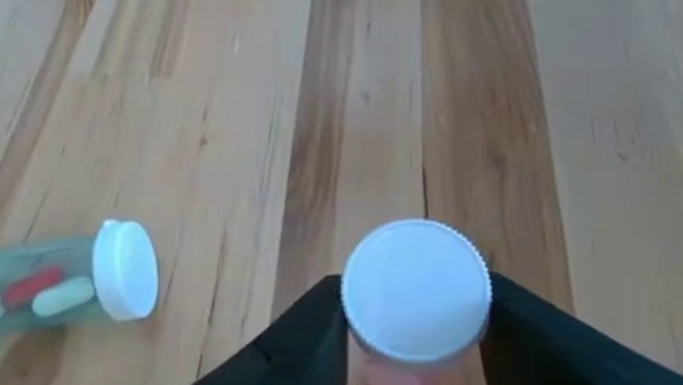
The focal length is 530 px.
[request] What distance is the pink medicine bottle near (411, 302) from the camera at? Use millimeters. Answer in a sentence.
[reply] The depth of the pink medicine bottle near (411, 302) is 90 mm.
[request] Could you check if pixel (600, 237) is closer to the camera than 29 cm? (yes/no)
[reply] Yes
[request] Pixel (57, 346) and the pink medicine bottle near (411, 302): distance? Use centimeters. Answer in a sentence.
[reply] The estimated distance from the pink medicine bottle near (411, 302) to pixel (57, 346) is 11.2 cm.
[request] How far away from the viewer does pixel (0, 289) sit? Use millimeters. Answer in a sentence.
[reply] Pixel (0, 289) is at a depth of 152 mm.
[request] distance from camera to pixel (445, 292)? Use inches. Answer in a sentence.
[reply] Seen from the camera, pixel (445, 292) lies at a depth of 3.6 in.
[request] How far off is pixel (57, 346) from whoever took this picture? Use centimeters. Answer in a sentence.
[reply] Relative to the camera, pixel (57, 346) sits at a depth of 15.0 cm.
